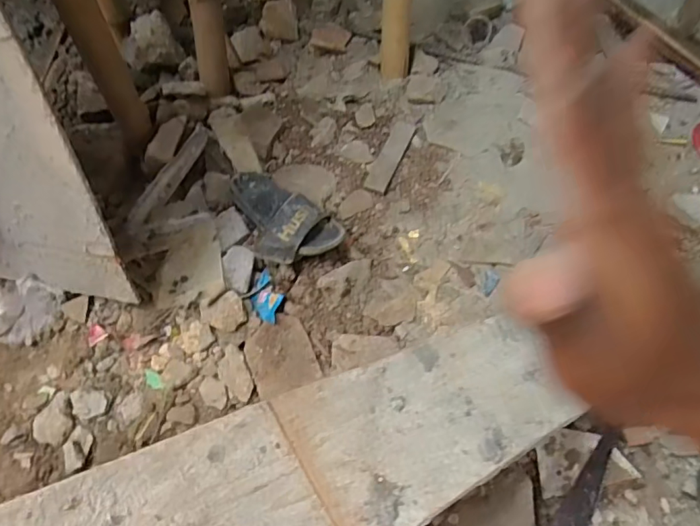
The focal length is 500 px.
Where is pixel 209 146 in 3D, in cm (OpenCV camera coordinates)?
(-29.7, -24.6, 104.6)

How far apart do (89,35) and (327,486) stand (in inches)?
31.41

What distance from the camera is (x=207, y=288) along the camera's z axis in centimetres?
84.8

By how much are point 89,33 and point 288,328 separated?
58.8cm

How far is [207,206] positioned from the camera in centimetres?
102.2

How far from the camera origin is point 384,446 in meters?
0.49

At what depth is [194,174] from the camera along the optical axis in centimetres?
108.0

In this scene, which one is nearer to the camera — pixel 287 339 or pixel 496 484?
pixel 496 484

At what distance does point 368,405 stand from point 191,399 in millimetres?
386

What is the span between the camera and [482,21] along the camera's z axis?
135.0 cm

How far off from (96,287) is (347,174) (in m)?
0.52

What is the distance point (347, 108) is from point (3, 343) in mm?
803

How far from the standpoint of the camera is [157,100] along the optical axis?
1130mm

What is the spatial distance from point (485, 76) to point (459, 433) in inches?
37.59

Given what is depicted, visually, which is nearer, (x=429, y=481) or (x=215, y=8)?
(x=429, y=481)

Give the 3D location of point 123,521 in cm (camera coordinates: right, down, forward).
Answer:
(-17.5, 20.0, 38.4)

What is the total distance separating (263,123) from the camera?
41.86 inches

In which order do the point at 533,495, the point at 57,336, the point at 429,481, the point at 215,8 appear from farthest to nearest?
the point at 215,8 > the point at 57,336 > the point at 533,495 > the point at 429,481

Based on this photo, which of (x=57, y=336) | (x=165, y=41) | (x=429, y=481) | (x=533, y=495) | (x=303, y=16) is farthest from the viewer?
(x=303, y=16)

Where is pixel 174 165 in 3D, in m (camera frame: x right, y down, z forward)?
(-0.361, -0.201, 1.023)

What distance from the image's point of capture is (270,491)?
0.43 m

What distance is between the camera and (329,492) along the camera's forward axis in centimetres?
44.5

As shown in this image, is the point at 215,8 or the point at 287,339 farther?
the point at 215,8
